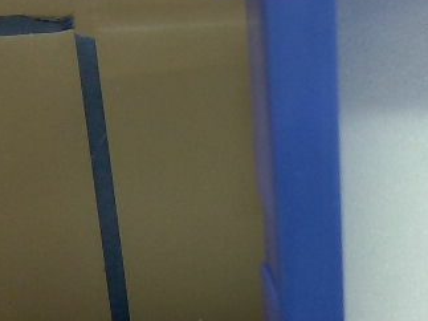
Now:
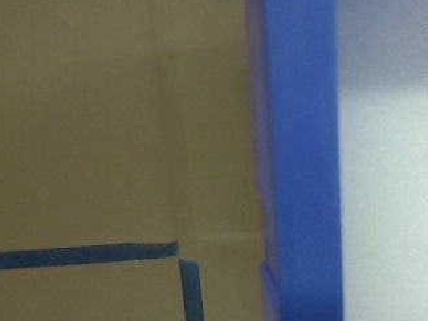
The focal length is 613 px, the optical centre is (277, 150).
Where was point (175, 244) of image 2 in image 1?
[72, 19]
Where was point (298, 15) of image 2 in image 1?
moved
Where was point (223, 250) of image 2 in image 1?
[122, 25]
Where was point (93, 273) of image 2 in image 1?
out of view
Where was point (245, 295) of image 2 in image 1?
[146, 76]
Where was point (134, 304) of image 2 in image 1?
[30, 84]
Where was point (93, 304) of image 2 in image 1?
out of view
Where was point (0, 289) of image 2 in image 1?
out of view
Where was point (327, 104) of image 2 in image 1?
moved
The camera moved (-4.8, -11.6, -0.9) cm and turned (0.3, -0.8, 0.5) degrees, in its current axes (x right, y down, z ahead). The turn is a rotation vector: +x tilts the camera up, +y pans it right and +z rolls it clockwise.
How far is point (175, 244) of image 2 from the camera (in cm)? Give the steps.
Same point in image 1: (72, 19)
Lens distortion: small
With the camera's turn undone = (72, 19) rotated by (-0.3, 0.8, -0.5) degrees = (81, 25)
Shift in y = 25 - 244 = -219 px
Pixels from centre = 25 - 150 = -125 px
Depth = (focal length · move down - pixels from centre · move ahead) / shift = (613 · (-11.6) - (-125) · (-0.9)) / (-219) = (-7110.8 - 112.5) / (-219) = -7223.3 / (-219) = 33.0 cm
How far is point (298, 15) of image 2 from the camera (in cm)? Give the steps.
Same point in image 1: it moved, so can't triangulate
Depth by eye ≈ 10.0 cm
